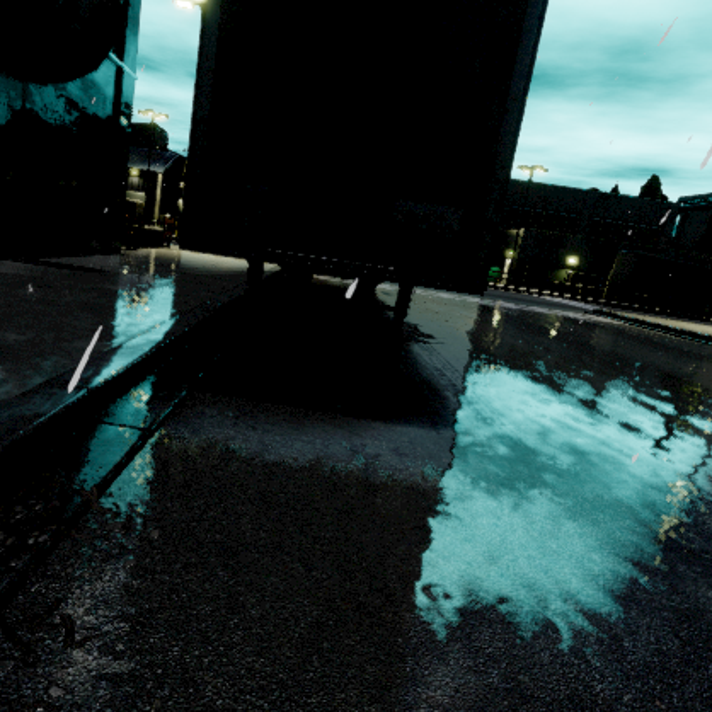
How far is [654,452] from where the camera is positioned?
5400 millimetres

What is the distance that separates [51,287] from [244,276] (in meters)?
7.32

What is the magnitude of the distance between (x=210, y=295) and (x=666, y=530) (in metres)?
7.50

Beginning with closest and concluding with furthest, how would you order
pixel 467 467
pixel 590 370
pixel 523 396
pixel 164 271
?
pixel 467 467 → pixel 523 396 → pixel 590 370 → pixel 164 271

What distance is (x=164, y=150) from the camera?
176 feet

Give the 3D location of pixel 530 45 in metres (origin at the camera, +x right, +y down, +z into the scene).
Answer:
(1.30, -2.37, 4.35)

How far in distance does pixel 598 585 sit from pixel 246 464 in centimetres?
199

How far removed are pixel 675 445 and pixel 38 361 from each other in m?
5.86

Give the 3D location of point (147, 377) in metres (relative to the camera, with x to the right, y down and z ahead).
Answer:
(-1.82, 0.19, 4.54)

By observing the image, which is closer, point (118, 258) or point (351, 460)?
point (351, 460)

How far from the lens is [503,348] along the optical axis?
1077 centimetres

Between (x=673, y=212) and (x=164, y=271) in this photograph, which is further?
(x=673, y=212)

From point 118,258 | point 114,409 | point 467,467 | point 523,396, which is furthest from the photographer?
point 118,258

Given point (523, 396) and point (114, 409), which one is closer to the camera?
point (114, 409)

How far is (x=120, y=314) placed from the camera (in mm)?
6153

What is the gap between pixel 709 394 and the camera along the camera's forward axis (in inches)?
370

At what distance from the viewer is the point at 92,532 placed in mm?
2338

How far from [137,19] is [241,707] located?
17.0m

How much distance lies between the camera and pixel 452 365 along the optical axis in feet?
26.4

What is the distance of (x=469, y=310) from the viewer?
18.5m

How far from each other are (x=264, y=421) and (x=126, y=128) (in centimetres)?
1361

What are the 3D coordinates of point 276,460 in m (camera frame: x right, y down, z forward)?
(-0.53, 0.69, 3.52)

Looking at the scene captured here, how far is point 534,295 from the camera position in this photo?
42993 mm
